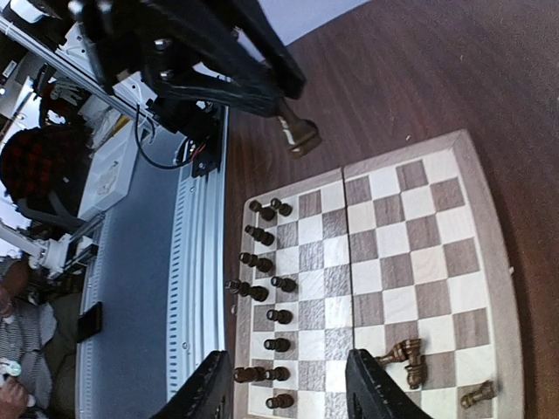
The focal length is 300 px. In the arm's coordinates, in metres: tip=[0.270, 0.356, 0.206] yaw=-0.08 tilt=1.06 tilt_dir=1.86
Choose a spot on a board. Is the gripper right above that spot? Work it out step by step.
Board: at (390, 249)
Going straight down, the gripper lands at: (394, 357)
Offset right in the picture ≈ 0.006 m
Offset up in the picture ≈ 0.098 m
Picture right, in the arm's axes = (cos(yaw), sin(yaw)) = (cos(-0.08), sin(-0.08)) = (0.997, -0.080)
Picture up, in the arm's axes = (-sin(yaw), cos(yaw)) = (0.080, 0.997)
Move = offset right × picture right + offset up × picture up = 0.006 × (0.997, -0.080) + 0.098 × (0.080, 0.997) = (0.014, 0.097) m
New position = tip + move = (0.270, 0.356) + (0.014, 0.097) = (0.284, 0.453) m
Distance to move = √(0.014² + 0.097²) = 0.098 m
Lined up (within 0.02 m)? 0.098 ≥ 0.02, so no
